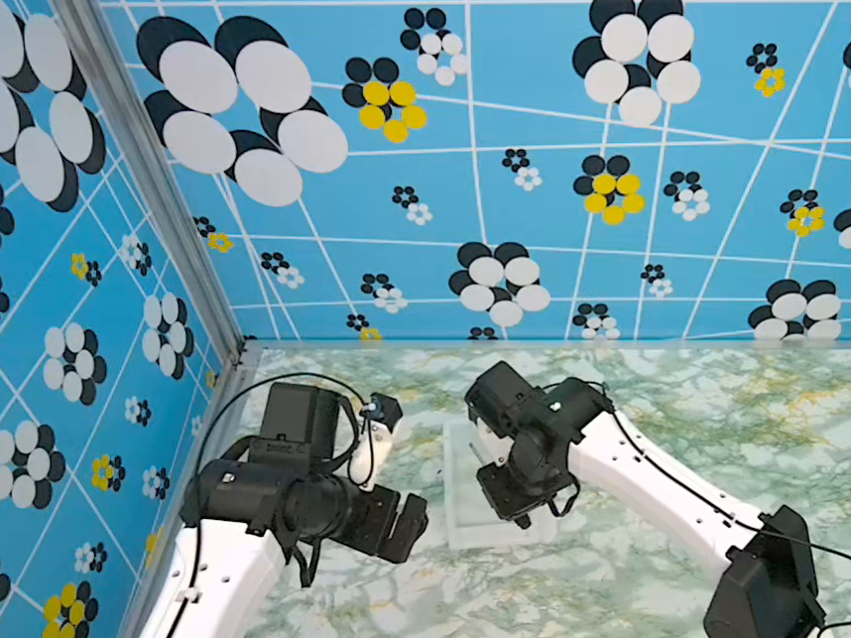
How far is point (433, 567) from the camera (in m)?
0.972
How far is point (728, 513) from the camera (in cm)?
61.6
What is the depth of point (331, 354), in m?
1.218
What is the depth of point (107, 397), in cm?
94.0
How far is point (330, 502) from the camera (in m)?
0.634
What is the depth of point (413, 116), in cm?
96.3
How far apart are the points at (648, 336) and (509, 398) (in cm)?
56.2
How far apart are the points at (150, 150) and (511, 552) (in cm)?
71.6
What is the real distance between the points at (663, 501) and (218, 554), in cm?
35.3
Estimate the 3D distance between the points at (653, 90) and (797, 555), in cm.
63.1
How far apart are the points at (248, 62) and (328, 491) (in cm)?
59.4
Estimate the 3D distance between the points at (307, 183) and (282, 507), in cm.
66.9
